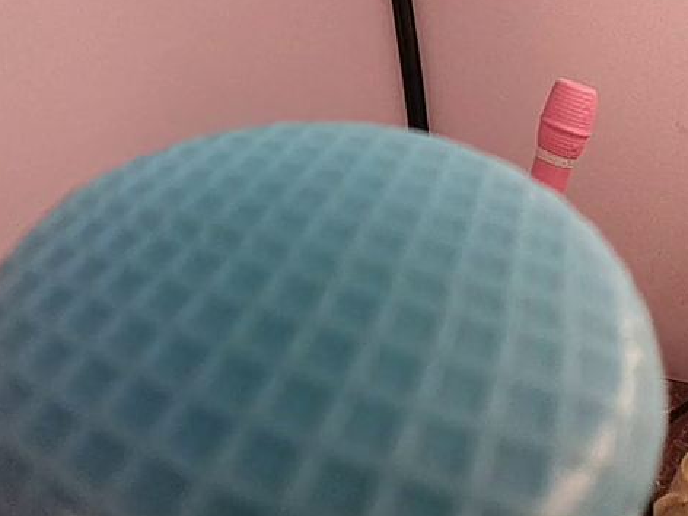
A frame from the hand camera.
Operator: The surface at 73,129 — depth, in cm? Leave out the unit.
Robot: 50.8
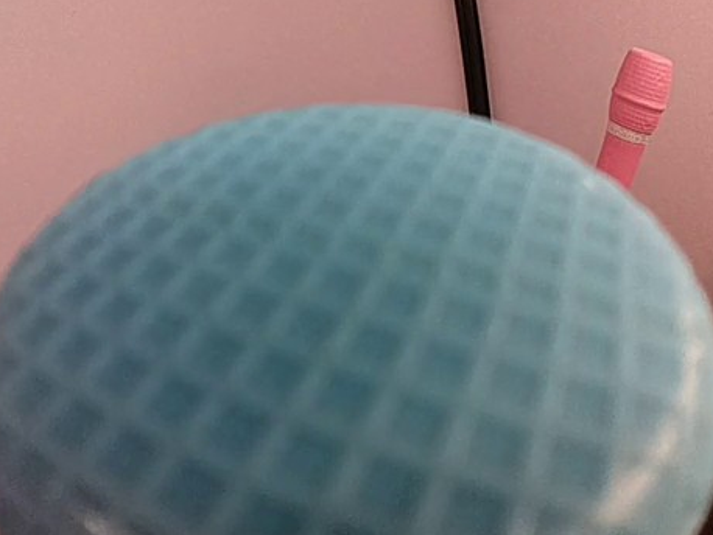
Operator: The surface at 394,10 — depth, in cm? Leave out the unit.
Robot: 77.4
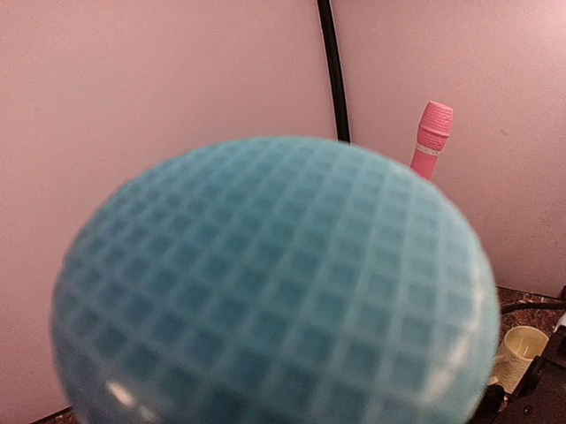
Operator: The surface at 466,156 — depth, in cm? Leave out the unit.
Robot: 68.9
